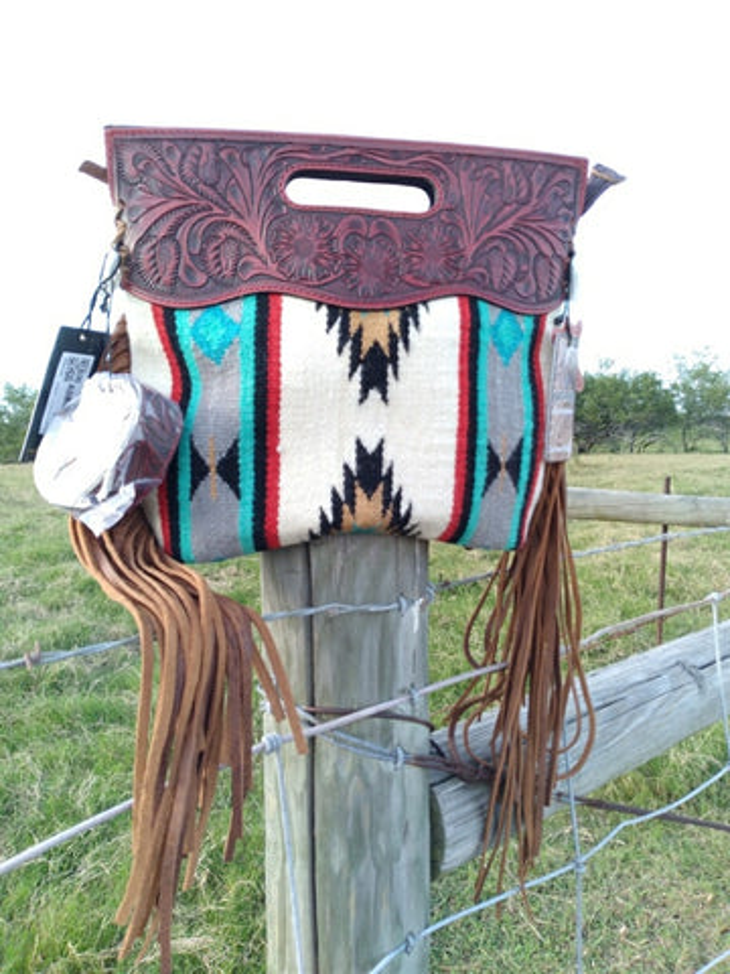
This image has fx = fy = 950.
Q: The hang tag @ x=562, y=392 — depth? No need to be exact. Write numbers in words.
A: sixty-four centimetres
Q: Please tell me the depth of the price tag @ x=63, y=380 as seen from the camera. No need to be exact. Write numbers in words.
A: fifty-five centimetres
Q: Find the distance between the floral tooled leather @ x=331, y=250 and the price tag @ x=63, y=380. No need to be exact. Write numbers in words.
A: eighteen centimetres
